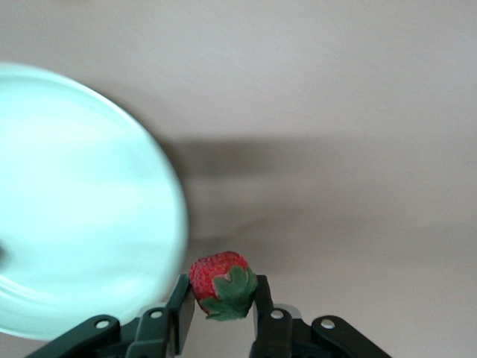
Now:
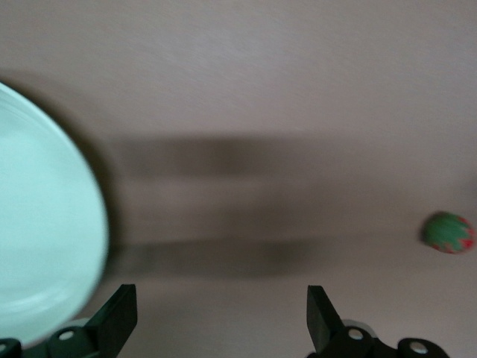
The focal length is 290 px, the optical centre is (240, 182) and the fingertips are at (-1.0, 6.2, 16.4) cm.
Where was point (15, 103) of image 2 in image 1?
[107, 108]
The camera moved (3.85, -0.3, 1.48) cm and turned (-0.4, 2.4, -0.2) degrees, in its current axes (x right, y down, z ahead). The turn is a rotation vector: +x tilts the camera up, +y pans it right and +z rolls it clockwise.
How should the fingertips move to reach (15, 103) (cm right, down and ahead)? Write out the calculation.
Match in image 1: (107, 108)
Lens distortion: small
Corrected for the turn = (107, 108) rotated by (0.4, -2.4, 0.2) degrees = (92, 104)
Disparity in x = 92 - 15 = 77 px
Pixels from centre = 92 - 240 = -148 px
Depth = (focal length * move right - pixels from centre * move ahead) / disparity = (290 * 3.85 - (-148) * 1.48) / 77 = (1116.5 - (-219.04)) / 77 = 1335.54 / 77 = 17.3 cm
Right of the camera ~ -13.6 cm
Down from the camera ~ -4.8 cm
From the fingertips = (right, down, depth) - fingertips = (-13.6, -4.8, 17.3) - (-1.0, 6.2, 16.4) = (-12.6, -11.0, 0.9) cm
Between the fingers? no
